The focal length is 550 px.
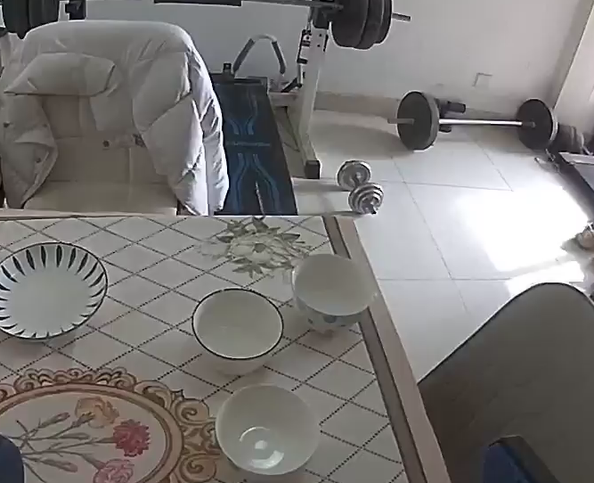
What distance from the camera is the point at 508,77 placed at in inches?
110.86

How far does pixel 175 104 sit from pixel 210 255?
22.54 inches

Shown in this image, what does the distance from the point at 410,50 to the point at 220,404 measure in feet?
7.896

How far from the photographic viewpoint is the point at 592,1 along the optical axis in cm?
247.6

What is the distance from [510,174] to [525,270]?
0.737 metres

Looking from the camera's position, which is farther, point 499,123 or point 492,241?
point 499,123

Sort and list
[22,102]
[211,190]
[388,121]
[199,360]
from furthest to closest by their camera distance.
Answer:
[388,121] → [211,190] → [22,102] → [199,360]

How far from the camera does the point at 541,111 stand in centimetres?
279.4

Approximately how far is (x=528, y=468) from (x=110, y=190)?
4.552 feet

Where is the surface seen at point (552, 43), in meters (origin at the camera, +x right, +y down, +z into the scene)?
(1.433, -1.114, 2.687)

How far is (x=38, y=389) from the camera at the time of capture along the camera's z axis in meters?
0.604

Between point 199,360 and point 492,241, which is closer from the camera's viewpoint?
point 199,360

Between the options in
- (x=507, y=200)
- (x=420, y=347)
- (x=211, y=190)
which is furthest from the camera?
(x=507, y=200)

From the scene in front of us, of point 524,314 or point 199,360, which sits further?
point 524,314

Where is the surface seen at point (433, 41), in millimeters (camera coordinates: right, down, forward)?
(703, -1021, 2615)

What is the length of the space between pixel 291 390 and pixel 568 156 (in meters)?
2.741

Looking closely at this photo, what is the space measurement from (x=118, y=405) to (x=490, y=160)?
2511mm

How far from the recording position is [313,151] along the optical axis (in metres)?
2.355

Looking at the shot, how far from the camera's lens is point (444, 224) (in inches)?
87.39

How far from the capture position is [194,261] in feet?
2.669

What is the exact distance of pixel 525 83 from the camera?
285.3 cm

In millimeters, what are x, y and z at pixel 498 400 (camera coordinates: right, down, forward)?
(323, 246, 805)

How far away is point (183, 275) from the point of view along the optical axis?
0.789 meters
